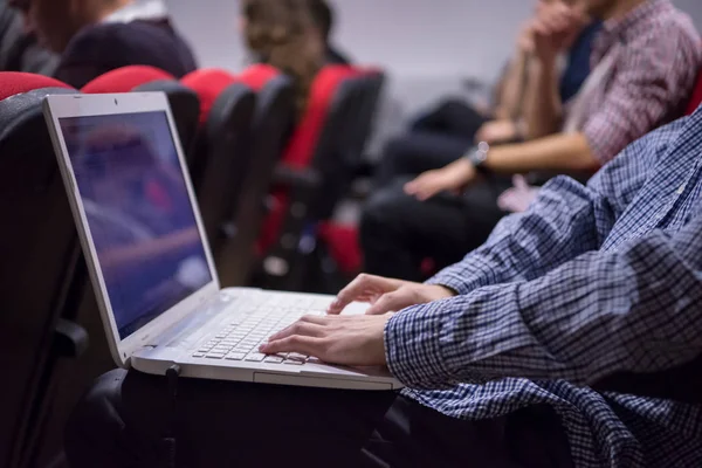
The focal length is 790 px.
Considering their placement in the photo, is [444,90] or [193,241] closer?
[193,241]

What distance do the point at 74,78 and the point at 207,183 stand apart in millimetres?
300

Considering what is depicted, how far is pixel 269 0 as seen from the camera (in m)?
2.90

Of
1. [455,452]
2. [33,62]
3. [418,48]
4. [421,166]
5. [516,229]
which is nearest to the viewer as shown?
[455,452]

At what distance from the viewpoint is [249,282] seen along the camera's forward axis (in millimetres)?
2598

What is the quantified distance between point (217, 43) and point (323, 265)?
6.95ft

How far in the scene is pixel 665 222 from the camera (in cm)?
95

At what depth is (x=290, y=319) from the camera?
103 cm

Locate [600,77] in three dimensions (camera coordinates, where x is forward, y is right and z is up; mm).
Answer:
(1733, 549, 343)

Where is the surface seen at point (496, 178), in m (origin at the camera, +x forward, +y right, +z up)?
(2.04, 0.38, 0.14)

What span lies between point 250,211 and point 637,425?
1395mm

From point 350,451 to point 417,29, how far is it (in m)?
3.81

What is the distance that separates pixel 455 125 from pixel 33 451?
2173mm

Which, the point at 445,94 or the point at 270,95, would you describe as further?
the point at 445,94

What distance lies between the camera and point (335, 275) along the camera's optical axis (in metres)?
3.12

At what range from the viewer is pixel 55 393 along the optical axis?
112 cm

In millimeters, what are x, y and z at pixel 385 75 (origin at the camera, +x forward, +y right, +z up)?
(3785, 166, 760)

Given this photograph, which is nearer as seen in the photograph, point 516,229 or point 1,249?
point 1,249

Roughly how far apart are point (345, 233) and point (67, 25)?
5.71 feet

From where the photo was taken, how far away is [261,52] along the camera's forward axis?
2.92m

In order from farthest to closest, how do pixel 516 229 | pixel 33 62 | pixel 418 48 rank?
1. pixel 418 48
2. pixel 33 62
3. pixel 516 229

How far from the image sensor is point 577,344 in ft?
2.41

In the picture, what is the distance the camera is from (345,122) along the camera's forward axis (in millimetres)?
2869
